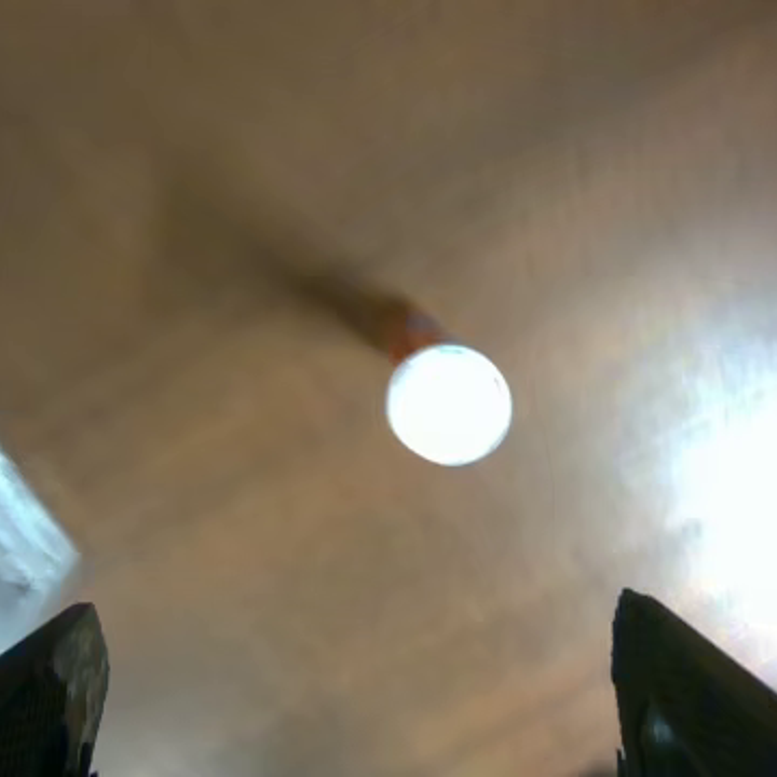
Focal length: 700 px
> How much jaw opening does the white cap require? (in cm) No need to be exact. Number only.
4
